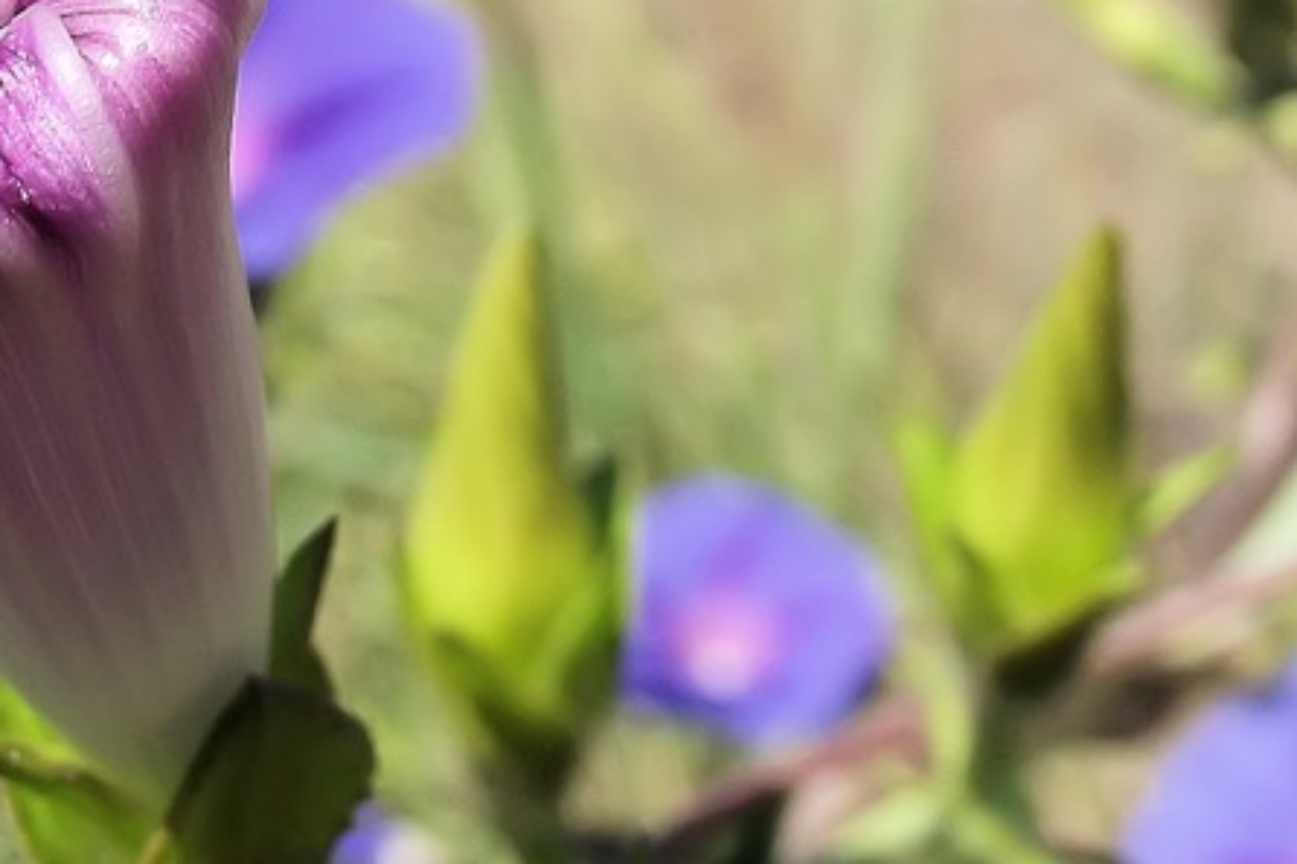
1. Measure the width of the green sepal @ (513, 539) from the image. Reply in plain English.
I'd estimate 0.010 m.
2. Find the depth of the green sepal @ (513, 539). Reply in plain English.
Maybe 0.183 m.
3. Okay, and how long is the green sepal @ (513, 539)? Reply in plain English.
It measures roughly 0.026 m.
